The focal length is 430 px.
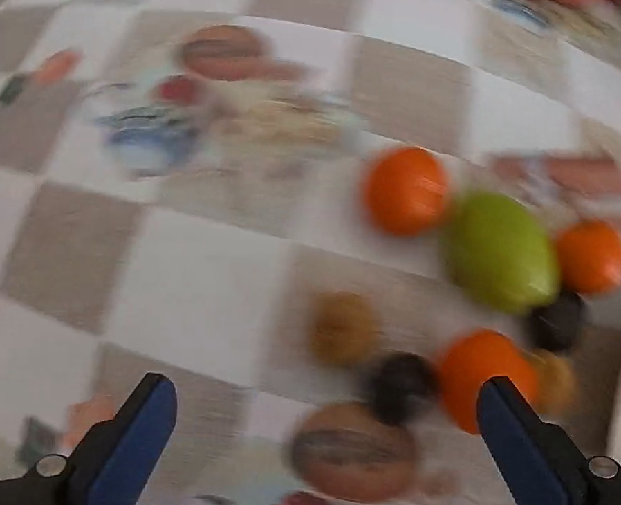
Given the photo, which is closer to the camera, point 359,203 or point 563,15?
point 359,203

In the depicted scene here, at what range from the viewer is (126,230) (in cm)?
17.3

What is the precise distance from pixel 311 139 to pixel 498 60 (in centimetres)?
12.2

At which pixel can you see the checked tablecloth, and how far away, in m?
[205,256], 0.170 m

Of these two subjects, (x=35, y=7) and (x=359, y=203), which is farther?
(x=35, y=7)

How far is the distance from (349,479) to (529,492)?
0.088 meters

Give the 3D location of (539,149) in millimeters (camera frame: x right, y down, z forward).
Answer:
(117, -54, 191)

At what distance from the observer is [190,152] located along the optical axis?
0.606 feet

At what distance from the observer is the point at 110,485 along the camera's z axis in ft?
0.222

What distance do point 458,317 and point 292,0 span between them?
19.3cm

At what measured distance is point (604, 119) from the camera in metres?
0.201

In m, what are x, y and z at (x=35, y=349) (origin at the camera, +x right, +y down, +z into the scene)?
(-0.120, 0.041, 0.154)

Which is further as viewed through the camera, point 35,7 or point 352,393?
point 35,7

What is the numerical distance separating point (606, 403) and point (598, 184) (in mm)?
114

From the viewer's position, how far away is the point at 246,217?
176 mm

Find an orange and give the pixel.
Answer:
[474, 366]

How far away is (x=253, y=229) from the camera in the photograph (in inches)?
6.87

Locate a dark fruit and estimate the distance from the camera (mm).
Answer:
(399, 384), 137 mm

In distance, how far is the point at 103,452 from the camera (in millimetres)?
72

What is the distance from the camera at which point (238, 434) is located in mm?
149
